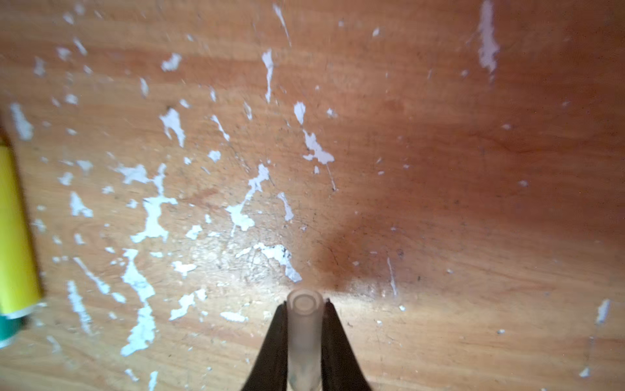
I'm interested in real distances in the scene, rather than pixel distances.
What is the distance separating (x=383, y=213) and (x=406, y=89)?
0.191 ft

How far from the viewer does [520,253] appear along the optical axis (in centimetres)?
11.1

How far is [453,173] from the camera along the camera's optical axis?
0.357 ft

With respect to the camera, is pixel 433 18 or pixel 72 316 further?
pixel 72 316

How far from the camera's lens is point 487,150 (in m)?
0.106

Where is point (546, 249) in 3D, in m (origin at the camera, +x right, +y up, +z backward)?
(0.120, -0.028, -0.109)

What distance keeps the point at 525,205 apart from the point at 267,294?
0.141 m

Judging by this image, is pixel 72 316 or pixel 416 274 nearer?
pixel 416 274

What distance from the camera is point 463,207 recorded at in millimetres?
110

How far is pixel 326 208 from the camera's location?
0.386 ft

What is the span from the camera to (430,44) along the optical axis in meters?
0.102

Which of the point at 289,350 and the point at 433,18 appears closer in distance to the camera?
the point at 289,350

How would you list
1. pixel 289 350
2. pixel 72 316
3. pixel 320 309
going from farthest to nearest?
pixel 72 316 → pixel 320 309 → pixel 289 350

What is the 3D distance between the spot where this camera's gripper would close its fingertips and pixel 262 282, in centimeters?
4.1

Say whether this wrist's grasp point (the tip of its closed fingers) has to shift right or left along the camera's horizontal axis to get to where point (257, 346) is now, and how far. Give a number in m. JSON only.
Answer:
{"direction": "left", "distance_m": 0.028}

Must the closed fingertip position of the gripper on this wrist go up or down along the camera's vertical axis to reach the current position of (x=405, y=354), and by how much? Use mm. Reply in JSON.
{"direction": "down", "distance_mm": 37}

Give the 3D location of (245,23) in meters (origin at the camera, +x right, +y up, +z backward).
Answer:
(-0.030, 0.077, -0.109)

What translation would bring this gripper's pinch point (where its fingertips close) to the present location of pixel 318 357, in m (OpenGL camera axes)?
(0.005, 0.004, 0.030)

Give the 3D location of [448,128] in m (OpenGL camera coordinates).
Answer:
(0.070, 0.028, -0.106)

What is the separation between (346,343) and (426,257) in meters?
0.071

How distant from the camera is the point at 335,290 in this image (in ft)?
0.404

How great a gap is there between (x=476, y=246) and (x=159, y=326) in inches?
7.48

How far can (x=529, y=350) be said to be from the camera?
0.117 meters

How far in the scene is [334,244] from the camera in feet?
0.393

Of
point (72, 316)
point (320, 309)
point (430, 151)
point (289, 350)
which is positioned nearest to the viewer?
point (289, 350)

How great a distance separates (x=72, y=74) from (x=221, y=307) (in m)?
0.151

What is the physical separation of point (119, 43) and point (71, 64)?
0.032 meters
